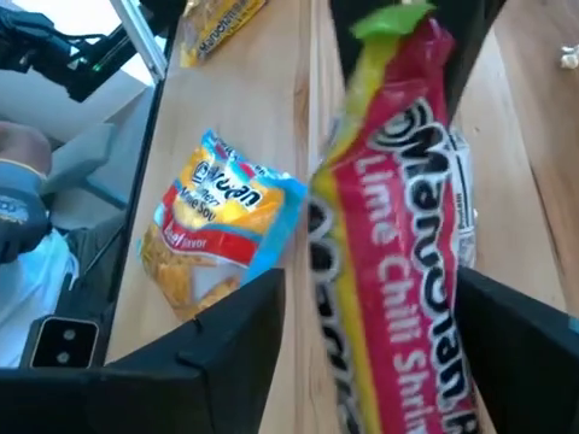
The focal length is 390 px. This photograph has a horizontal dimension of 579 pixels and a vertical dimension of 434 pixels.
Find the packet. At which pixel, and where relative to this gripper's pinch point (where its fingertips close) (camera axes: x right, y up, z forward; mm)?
[405,241], offset (2, 13, -27)

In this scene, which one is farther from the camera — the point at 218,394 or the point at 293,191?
the point at 293,191

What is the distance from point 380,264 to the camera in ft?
0.266

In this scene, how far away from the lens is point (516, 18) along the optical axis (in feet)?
0.644

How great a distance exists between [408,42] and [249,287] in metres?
0.063

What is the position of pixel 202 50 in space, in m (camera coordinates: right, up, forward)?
(-0.092, 0.178, 0.429)

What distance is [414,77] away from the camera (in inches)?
3.07

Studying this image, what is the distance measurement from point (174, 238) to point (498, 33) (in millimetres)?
231

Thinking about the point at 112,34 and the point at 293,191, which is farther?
the point at 112,34

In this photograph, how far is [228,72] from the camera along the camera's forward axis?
1.292 feet

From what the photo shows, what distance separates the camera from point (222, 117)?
370mm

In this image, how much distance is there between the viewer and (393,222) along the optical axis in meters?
0.081

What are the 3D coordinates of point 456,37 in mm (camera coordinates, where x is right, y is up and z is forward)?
(35, 37, 78)

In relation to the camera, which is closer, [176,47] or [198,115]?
[198,115]

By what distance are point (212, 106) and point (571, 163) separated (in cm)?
31.6

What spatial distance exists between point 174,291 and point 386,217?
0.204m

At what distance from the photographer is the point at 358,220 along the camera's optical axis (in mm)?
83

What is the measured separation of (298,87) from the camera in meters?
0.307
